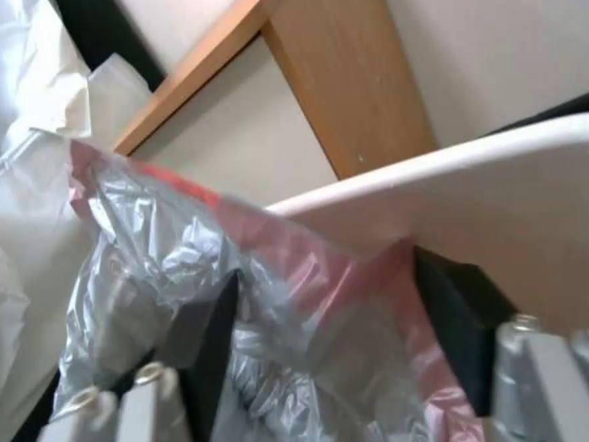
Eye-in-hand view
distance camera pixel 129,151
38.3cm

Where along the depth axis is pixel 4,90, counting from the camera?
57.1cm

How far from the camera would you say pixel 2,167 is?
49.4cm

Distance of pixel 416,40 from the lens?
54.2cm

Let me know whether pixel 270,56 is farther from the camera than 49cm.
No

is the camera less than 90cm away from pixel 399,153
Yes

